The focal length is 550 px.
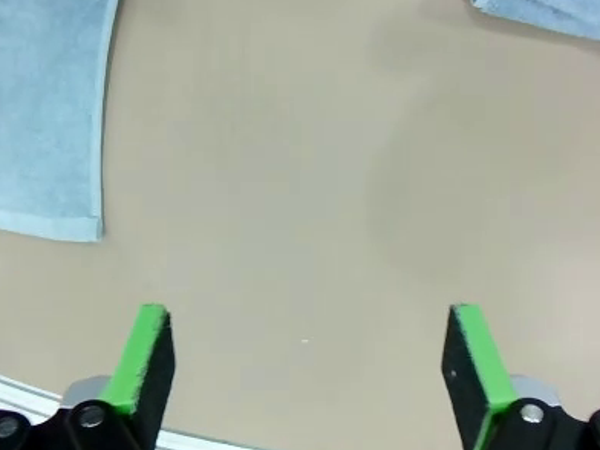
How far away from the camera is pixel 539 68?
35.8cm

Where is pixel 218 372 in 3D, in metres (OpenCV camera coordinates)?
(-0.064, 0.117, 0.424)

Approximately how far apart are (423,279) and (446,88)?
13.8 cm

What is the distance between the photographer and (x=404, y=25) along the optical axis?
0.359 meters

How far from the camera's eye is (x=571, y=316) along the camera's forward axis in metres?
0.395

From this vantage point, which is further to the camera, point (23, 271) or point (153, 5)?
point (23, 271)

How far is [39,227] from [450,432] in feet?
1.213

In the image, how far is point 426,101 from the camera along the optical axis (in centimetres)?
36.9

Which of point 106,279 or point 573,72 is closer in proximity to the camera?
point 573,72

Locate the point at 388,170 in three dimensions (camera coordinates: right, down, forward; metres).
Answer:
(0.061, -0.037, 0.381)

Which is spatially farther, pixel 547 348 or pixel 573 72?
pixel 547 348

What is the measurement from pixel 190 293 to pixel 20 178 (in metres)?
0.164

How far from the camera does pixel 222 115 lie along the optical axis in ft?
1.248

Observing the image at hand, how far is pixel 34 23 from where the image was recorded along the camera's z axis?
373 mm

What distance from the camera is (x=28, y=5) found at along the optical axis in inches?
14.55

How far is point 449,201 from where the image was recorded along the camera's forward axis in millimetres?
383

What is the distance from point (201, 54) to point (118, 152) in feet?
0.310

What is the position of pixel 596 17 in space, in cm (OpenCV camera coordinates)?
(20.6, -13.9, 32.6)

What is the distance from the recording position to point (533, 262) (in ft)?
1.273

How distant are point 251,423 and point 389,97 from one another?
27.5 cm

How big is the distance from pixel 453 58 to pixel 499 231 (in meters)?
0.128
